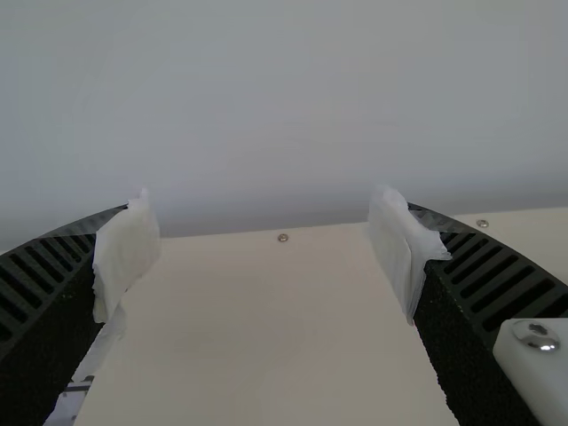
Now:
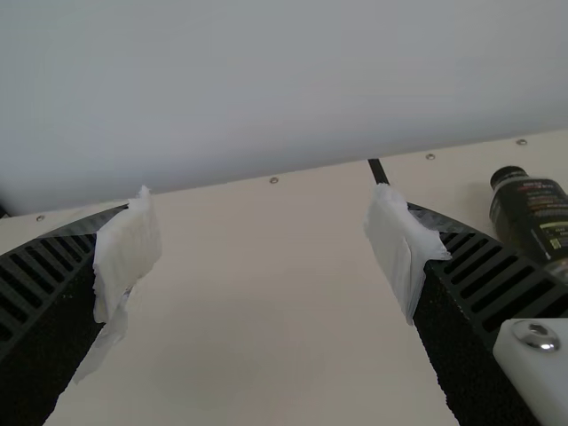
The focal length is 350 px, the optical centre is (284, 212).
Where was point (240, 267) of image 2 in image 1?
[235, 374]
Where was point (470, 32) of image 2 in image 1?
[554, 73]
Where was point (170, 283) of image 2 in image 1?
[141, 389]
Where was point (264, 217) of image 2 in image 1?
[269, 295]
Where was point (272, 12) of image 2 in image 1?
[297, 33]
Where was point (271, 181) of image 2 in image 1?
[279, 239]
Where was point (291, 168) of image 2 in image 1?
[306, 219]
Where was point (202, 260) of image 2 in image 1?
[187, 355]
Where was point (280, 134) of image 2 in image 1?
[295, 180]
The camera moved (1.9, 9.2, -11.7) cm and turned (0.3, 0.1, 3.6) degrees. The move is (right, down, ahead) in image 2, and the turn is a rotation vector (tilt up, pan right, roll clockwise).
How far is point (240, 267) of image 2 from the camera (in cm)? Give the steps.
Match in image 1: (235, 374)
Lens distortion: small
Without the rotation = (235, 374) rotated by (-0.3, -0.1, -3.6) degrees = (245, 379)
Shift in y = 379 − 267 = 112 px
Pixels from centre = 379 − 212 = 167 px
Depth = (focal length × move down − pixels from centre × move ahead) / shift = (350 × 9.2 − 167 × (-11.7)) / 112 = (3220 − (-1953.9)) / 112 = 5173.9 / 112 = 46.2 cm
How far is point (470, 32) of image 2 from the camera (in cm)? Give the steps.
Match in image 1: (554, 73)
Lens distortion: small
Without the rotation = (554, 73) rotated by (-0.3, -0.1, -3.6) degrees = (543, 59)
Shift in x = 543 − 470 = 73 px
Pixels from centre = 543 − 284 = 259 px
Depth = (focal length × move right − pixels from centre × move ahead) / shift = (350 × 1.9 − 259 × (-11.7)) / 73 = (665 − (-3030.3)) / 73 = 3695.3 / 73 = 50.6 cm
